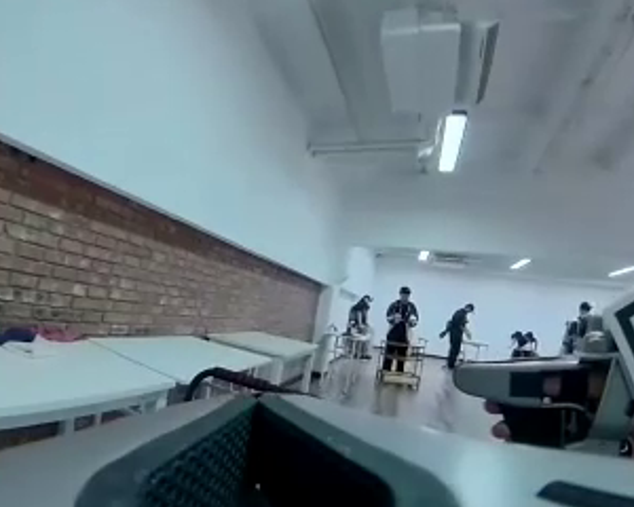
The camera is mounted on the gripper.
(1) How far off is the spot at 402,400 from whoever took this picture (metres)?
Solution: 4.065 metres
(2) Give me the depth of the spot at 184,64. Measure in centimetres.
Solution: 143.8 centimetres
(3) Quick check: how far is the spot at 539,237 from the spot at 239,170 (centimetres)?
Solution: 418.6 centimetres
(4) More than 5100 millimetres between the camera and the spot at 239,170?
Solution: no
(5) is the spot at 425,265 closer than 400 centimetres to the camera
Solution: no
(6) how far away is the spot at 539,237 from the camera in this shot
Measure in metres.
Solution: 4.163 metres
